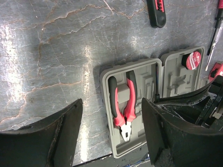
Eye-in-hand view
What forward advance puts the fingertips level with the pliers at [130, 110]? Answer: The pliers at [130, 110]: 4.9 cm.
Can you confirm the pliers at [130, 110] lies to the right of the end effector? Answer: yes
